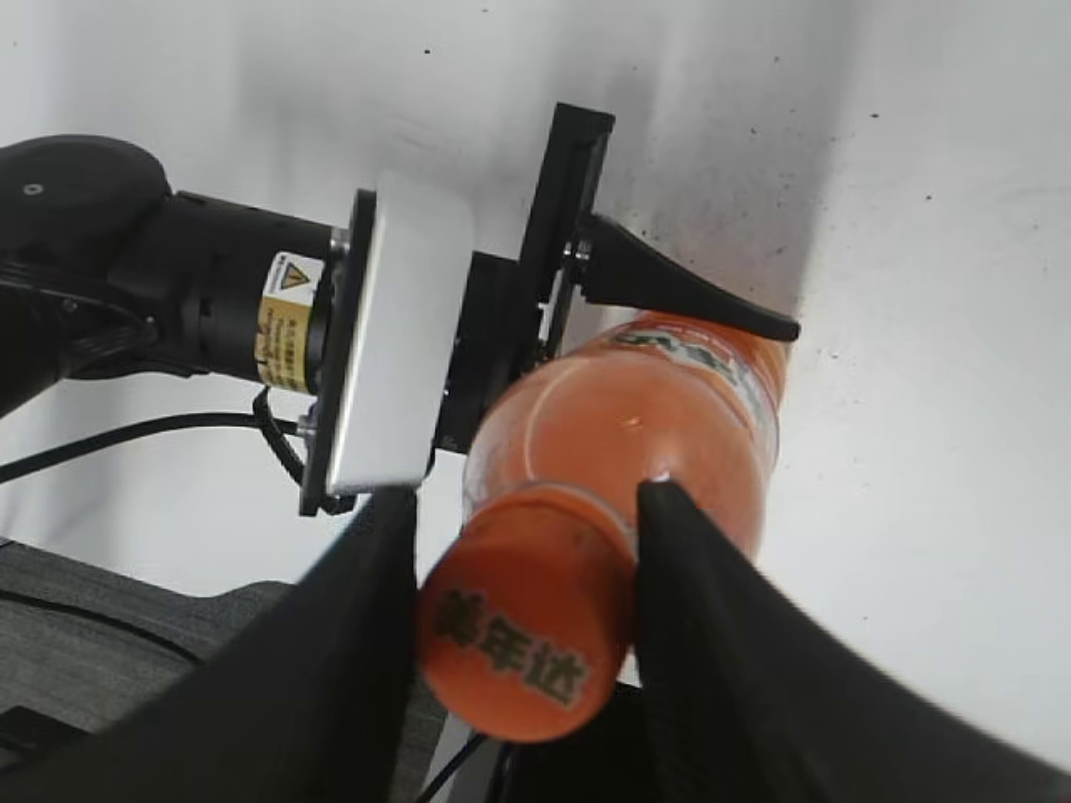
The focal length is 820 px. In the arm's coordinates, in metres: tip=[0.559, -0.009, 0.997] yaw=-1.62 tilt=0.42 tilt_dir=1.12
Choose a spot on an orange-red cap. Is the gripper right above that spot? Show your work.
Orange-red cap: at (524, 629)
Where the gripper would land: (531, 543)
Gap right in the picture: about 0.005 m
Gap up in the picture: about -0.005 m
Picture right, in the arm's axes = (cos(yaw), sin(yaw)) = (cos(-1.62), sin(-1.62)) = (-0.049, -0.999)
Picture up, in the arm's axes = (-sin(yaw), cos(yaw)) = (0.999, -0.049)
Move = gap right * picture right + gap up * picture up = 0.005 * (-0.049, -0.999) + (-0.005) * (0.999, -0.049) = (-0.005, -0.005) m
Target = tip + move = (0.559, -0.009) + (-0.005, -0.005) = (0.554, -0.014) m
Distance to move = sqrt((-0.005)^2 + (-0.005)^2) = 0.007 m
Lined up (within 0.02 m)? 0.007 < 0.02, so yes
